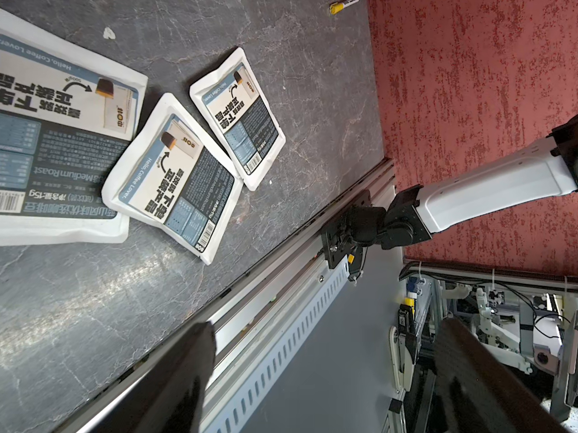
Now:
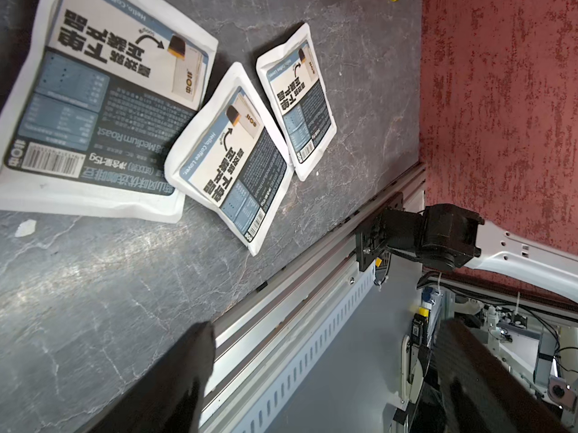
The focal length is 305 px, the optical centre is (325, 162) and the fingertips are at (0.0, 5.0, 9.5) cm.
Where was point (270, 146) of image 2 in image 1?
[213, 163]
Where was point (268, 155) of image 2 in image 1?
[211, 171]
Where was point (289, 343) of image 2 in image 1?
[258, 343]
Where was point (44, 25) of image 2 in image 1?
out of view
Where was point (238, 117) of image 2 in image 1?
[174, 141]
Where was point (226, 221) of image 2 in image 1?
[173, 236]
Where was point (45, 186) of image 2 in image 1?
out of view
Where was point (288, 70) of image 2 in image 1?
[224, 92]
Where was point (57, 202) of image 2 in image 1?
[3, 236]
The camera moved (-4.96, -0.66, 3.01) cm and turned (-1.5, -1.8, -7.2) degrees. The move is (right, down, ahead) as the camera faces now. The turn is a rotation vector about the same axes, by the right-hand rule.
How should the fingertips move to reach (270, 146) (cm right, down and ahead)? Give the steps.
Same point in image 1: (213, 163)
Lens distortion: small
Without the rotation = (213, 163) rotated by (1.5, 1.8, 7.2) degrees = (225, 142)
Shift in x = 225 − 270 = -45 px
Pixels from centre = 225 − 325 = -100 px
Depth = (focal length × move right − pixels from centre × move ahead) / shift = (305 × (-4.96) − (-100) × 3.01) / (-45) = (-1512.8 − (-301)) / (-45) = -1211.8 / (-45) = 26.9 cm
Right of the camera = (x − centre x) × depth / focal length = (270 − 325) × 26.9 / 305 = -4.9 cm
Down from the camera = (y − centre y) × depth / focal length = (146 − 162) × 26.9 / 305 = -1.4 cm
Offset = (right, down, depth) − fingertips = (-4.9, -1.4, 26.9) − (0.0, 5.0, 9.5) = (-4.9, -6.4, 17.4) cm
If I closed now, would that point be between the fingertips? no
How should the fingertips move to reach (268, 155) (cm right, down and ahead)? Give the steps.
Same point in image 1: (211, 171)
Lens distortion: small
Without the rotation = (211, 171) rotated by (1.5, 1.8, 7.2) degrees = (222, 149)
Shift in x = 222 − 268 = -46 px
Pixels from centre = 222 − 325 = -103 px
Depth = (focal length × move right − pixels from centre × move ahead) / shift = (305 × (-4.96) − (-103) × 3.01) / (-46) = (-1512.8 − (-310.03)) / (-46) = -1202.77 / (-46) = 26.1 cm
Right of the camera = (x − centre x) × depth / focal length = (268 − 325) × 26.1 / 305 = -4.9 cm
Down from the camera = (y − centre y) × depth / focal length = (155 − 162) × 26.1 / 305 = -0.6 cm
Offset = (right, down, depth) − fingertips = (-4.9, -0.6, 26.1) − (0.0, 5.0, 9.5) = (-4.9, -5.6, 16.6) cm
If I closed now, would that point be between the fingertips? no
